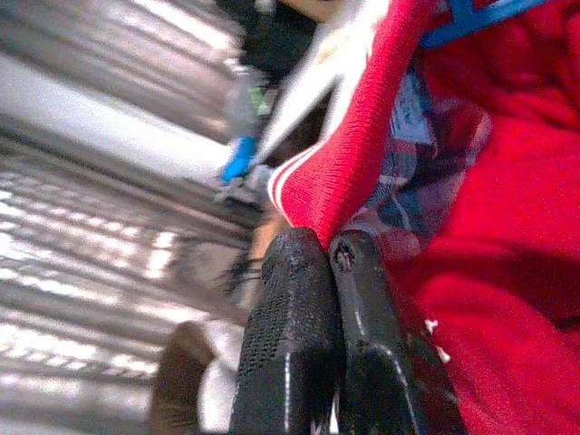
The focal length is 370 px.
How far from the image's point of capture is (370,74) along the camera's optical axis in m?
0.094

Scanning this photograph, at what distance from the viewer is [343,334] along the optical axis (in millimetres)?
64

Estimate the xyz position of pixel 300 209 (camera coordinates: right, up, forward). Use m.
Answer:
(0.002, 0.002, 0.105)

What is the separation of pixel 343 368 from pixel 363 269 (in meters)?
0.019

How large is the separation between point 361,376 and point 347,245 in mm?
28

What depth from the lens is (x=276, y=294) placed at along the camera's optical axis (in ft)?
0.219

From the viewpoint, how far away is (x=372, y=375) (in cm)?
5.7

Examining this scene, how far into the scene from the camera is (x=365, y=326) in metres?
0.061

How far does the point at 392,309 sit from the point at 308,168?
0.203 feet

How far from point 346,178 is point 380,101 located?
0.85 inches

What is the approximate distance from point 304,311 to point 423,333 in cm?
2.1

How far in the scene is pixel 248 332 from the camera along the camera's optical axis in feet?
0.214

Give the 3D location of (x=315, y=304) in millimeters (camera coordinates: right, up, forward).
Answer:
(4, -16, 65)

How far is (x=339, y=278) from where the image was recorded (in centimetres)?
7.3

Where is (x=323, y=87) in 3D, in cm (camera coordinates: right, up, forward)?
(7.3, 31.2, 88.5)

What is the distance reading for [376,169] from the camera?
0.097 metres

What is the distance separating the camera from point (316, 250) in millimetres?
80

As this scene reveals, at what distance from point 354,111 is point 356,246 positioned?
37 millimetres
